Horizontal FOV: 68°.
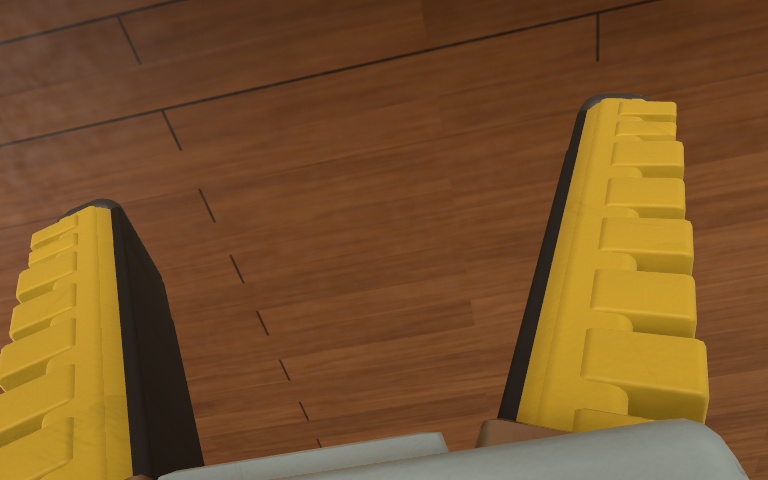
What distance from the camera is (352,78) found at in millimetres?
1556

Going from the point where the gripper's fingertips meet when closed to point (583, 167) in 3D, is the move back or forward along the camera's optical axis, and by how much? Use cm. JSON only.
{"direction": "back", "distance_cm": 3.7}

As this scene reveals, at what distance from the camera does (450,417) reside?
2431 millimetres

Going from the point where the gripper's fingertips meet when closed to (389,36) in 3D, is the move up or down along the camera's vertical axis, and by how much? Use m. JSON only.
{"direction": "up", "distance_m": 0.523}

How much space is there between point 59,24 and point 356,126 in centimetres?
80.2

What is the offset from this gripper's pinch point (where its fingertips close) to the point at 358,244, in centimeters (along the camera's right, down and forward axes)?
(-7.7, 2.5, 174.4)

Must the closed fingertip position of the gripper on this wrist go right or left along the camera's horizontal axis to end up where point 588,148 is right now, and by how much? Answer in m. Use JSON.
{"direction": "right", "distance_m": 0.046}

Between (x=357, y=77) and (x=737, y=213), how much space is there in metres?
1.305

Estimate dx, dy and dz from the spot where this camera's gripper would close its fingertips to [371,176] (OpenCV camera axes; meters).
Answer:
(-0.030, -0.183, 1.596)

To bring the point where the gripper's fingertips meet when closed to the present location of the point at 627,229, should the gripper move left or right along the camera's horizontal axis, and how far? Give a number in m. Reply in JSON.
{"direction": "right", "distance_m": 0.044}

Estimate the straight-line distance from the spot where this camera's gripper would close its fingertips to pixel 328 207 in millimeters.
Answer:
1667

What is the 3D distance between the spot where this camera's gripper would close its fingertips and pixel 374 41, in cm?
145.2

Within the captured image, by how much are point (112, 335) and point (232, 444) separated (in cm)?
263.6

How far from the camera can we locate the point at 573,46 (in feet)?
4.989

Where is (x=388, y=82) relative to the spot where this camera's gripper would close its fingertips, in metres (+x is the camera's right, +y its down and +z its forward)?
(0.020, -0.422, 1.425)

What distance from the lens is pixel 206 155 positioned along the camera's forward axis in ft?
5.509

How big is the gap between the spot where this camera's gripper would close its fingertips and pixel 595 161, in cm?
5.9

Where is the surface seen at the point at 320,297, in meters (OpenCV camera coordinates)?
(-0.224, 0.203, 2.015)

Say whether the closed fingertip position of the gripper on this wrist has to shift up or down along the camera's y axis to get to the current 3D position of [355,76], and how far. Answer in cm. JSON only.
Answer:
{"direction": "up", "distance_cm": 43.5}

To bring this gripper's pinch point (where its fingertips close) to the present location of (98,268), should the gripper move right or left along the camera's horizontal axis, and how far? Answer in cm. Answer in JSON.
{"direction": "left", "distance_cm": 4.8}
